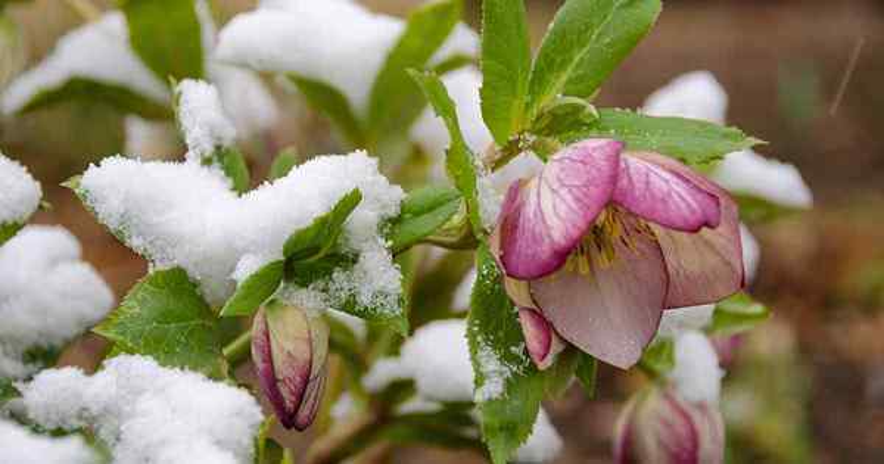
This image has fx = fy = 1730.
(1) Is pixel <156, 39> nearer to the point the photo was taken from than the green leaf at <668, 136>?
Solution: No.
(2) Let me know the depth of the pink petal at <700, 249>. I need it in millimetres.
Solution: 429
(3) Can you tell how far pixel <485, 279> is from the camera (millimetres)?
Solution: 427
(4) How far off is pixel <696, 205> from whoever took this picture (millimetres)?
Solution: 399
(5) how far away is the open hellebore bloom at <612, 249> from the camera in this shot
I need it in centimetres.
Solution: 43.6
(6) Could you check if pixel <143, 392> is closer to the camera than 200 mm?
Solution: No.
